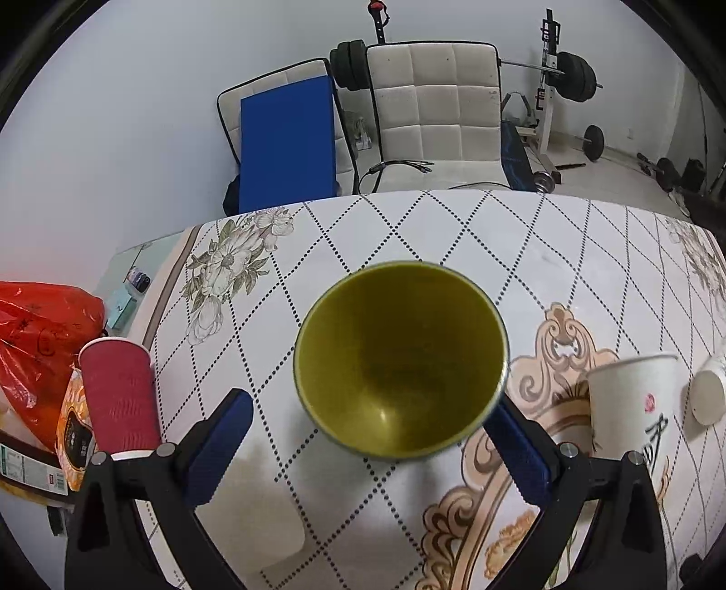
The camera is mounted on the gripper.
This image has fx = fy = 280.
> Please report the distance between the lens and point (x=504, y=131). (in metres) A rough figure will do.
1.30 metres
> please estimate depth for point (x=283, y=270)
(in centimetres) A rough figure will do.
26 centimetres
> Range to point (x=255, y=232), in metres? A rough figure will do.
0.30 metres
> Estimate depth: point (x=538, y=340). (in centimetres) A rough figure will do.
18 centimetres
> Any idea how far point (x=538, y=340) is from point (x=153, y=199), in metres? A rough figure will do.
0.80 metres
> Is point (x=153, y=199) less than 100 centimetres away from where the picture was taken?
yep
